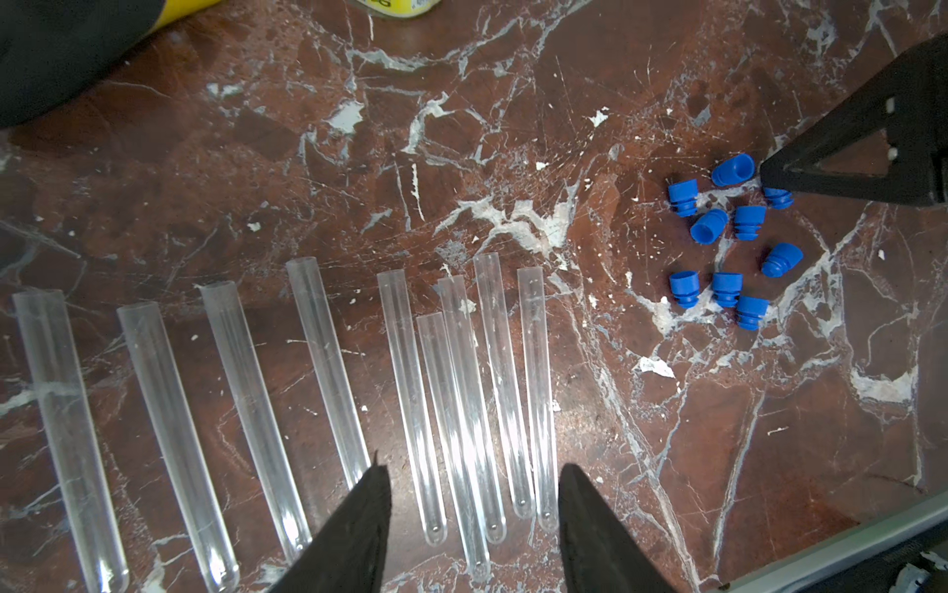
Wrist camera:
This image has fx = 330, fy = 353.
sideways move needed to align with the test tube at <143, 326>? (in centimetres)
Left by 17.3cm
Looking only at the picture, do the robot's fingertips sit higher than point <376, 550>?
Yes
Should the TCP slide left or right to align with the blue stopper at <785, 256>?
Right
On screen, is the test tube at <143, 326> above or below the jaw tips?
Above
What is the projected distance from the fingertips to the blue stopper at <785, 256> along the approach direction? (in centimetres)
Roughly 14.7cm
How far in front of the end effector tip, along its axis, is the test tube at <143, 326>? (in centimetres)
Roughly 8.7cm
